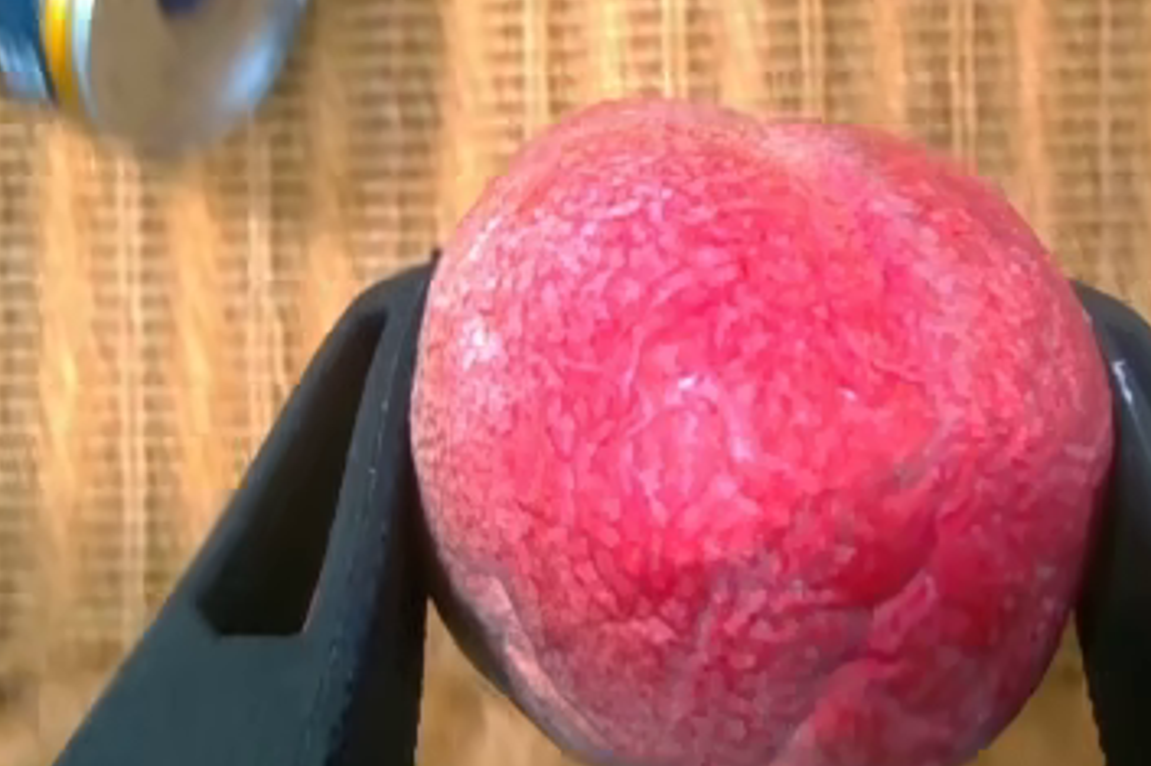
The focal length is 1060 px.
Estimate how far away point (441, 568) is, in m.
0.098
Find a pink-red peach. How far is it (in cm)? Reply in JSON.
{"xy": [764, 415], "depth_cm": 8.4}
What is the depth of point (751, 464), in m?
0.083
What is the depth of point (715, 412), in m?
0.085
